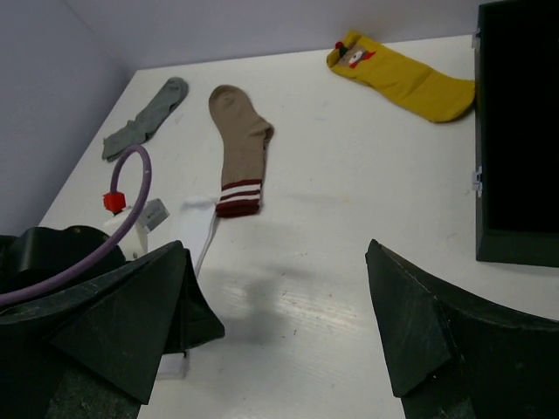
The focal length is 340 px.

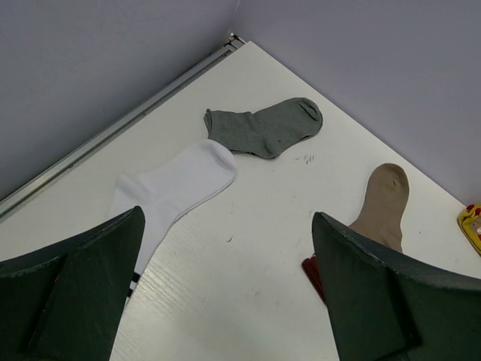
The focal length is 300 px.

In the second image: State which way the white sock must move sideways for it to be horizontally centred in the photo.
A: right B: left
A: right
